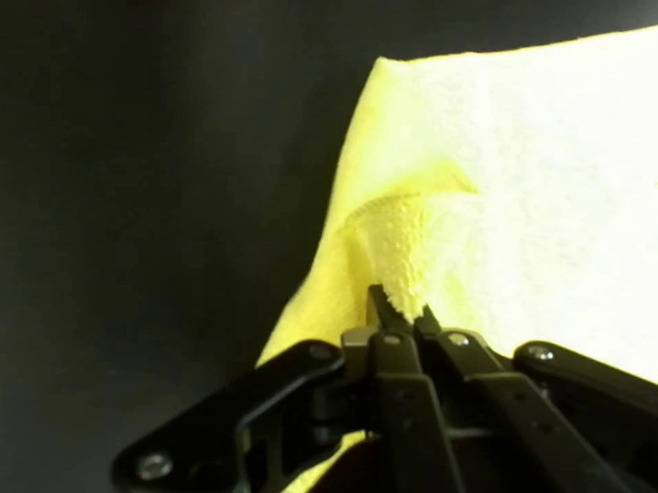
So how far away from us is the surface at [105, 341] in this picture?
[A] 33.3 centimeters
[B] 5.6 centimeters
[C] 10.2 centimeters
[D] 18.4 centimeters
D

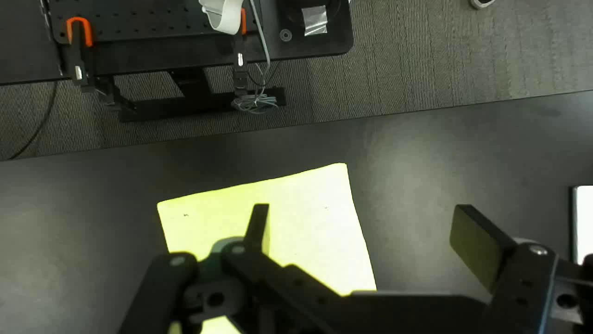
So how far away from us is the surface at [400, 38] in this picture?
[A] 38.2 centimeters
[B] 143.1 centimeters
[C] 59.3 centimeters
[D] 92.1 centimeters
B

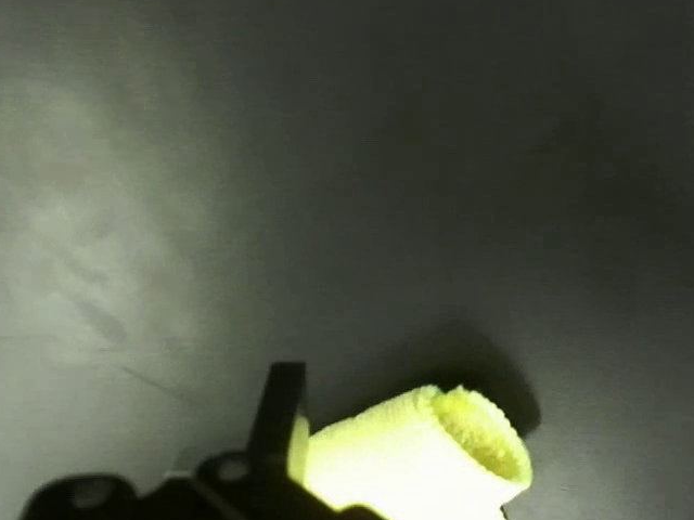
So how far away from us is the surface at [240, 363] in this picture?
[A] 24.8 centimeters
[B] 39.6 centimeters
A

